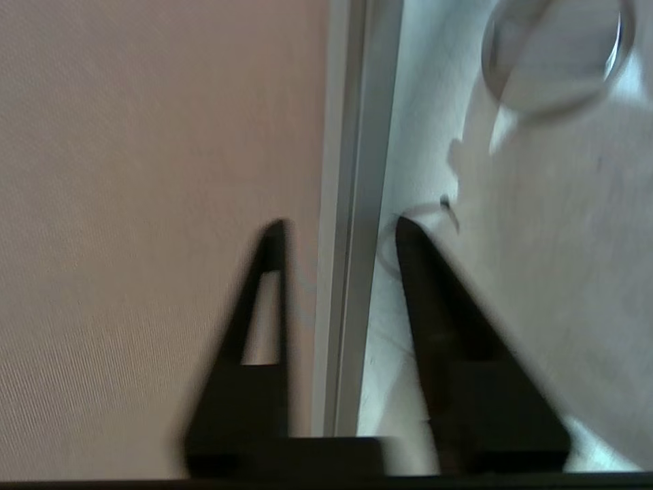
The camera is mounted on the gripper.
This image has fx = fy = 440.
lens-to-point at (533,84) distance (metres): 0.211
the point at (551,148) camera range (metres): 0.210
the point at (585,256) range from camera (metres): 0.208
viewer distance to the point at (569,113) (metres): 0.202
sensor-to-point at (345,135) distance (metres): 0.262
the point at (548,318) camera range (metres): 0.225
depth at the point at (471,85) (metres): 0.233
